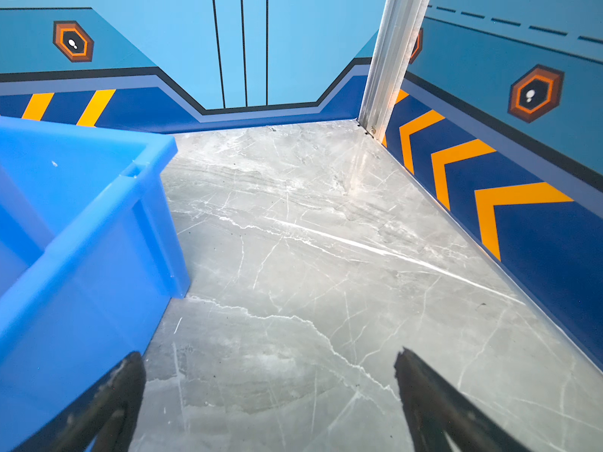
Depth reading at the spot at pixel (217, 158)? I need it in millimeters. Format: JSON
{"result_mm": 335}
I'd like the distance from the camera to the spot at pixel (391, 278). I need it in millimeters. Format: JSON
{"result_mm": 236}
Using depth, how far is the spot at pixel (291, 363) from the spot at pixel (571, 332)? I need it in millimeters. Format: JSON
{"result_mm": 278}
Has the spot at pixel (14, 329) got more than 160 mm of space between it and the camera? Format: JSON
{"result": false}
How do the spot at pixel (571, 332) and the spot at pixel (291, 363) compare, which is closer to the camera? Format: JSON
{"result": "spot at pixel (291, 363)"}
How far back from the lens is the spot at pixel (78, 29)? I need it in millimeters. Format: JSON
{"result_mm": 286}
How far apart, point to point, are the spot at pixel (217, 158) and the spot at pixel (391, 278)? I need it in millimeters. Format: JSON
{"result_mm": 254}
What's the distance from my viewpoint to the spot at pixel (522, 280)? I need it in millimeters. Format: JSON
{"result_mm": 310}
